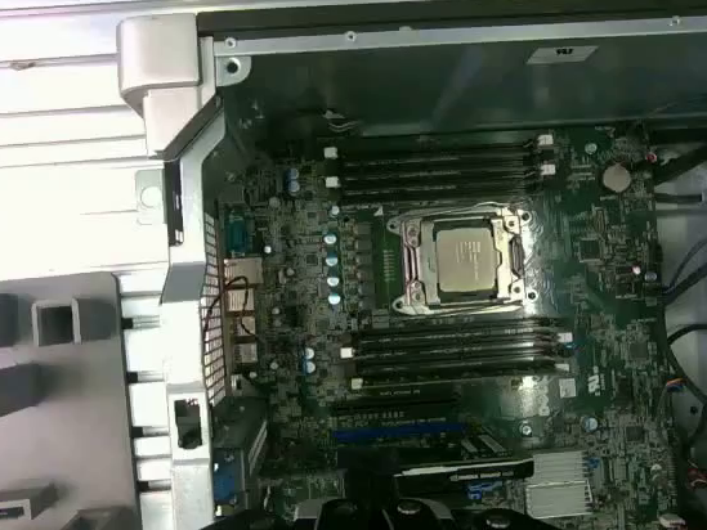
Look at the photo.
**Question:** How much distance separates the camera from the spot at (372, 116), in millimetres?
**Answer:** 330 mm

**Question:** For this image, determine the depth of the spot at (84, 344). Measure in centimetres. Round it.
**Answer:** 36 cm

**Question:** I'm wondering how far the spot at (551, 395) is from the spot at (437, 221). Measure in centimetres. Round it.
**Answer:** 15 cm

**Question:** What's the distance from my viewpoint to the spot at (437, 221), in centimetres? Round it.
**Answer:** 36 cm

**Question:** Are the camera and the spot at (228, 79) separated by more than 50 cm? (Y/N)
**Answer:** N

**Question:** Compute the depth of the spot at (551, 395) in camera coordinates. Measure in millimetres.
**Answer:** 360 mm

